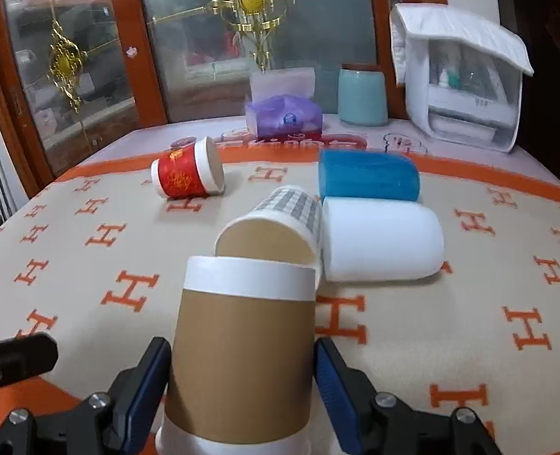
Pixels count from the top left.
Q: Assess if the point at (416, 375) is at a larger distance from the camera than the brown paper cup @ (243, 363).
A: yes
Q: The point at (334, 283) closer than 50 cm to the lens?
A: yes
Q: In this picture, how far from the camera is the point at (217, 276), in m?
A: I'd estimate 0.098 m.
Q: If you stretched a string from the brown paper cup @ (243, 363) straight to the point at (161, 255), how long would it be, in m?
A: Close to 0.205 m.
